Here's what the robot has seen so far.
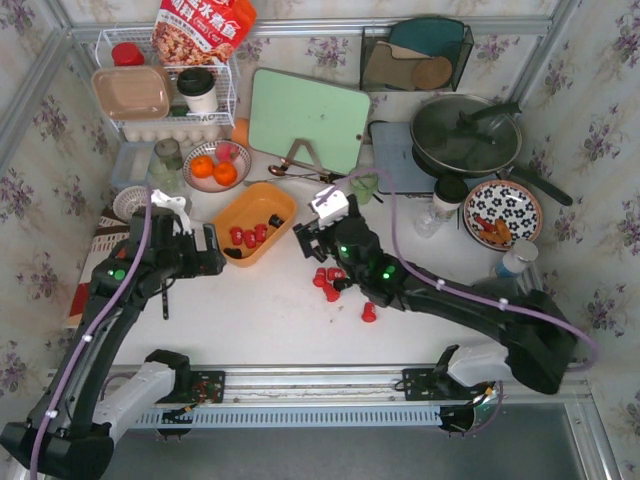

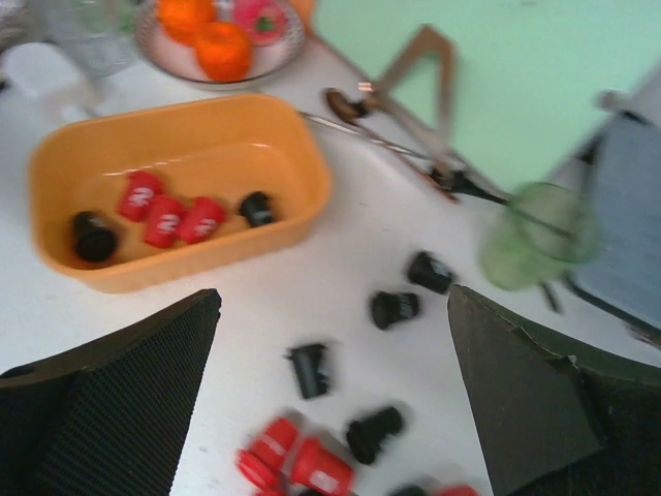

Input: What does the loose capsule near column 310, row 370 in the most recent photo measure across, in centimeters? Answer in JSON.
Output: {"value_cm": 3.0}
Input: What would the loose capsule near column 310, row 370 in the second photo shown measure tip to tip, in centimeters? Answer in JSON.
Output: {"value_cm": 4.2}
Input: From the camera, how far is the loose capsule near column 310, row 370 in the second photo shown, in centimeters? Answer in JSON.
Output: {"value_cm": 32.2}
